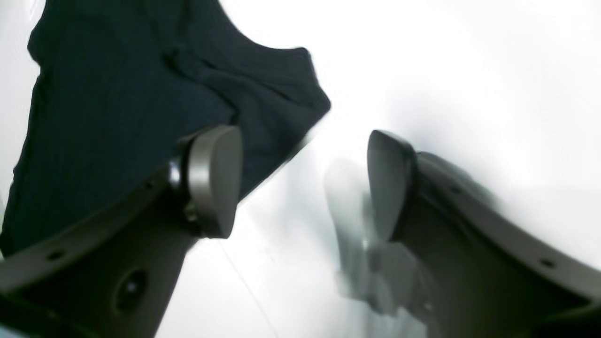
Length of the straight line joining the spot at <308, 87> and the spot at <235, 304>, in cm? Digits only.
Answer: 18
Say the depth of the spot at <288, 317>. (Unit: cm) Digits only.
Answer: 19
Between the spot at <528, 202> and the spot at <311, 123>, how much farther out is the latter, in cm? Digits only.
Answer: 5
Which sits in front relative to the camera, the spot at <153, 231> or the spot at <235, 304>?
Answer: spot at <153, 231>
